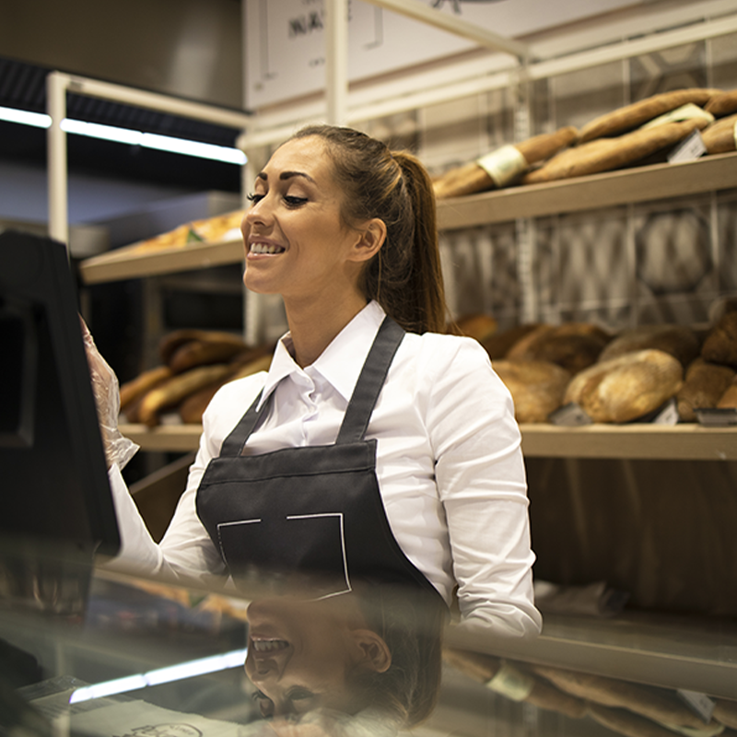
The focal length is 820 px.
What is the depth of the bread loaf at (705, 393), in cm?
154.9
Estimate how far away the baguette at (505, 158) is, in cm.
172.0
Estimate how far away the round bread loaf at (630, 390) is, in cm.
159.1
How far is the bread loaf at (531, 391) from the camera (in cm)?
171.8
